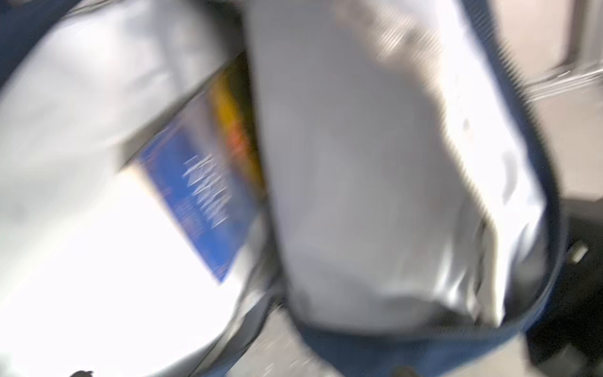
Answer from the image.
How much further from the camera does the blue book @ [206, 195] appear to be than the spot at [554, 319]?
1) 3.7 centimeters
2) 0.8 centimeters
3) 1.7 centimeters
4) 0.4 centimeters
1
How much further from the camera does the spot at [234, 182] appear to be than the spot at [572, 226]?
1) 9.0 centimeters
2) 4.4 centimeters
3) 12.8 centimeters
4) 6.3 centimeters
4
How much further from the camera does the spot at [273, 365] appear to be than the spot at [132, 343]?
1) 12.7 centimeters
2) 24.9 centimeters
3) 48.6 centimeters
2
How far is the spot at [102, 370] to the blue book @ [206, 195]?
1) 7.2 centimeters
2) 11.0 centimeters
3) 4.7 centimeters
2
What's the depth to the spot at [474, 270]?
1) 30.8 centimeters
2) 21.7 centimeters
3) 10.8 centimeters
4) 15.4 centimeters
4
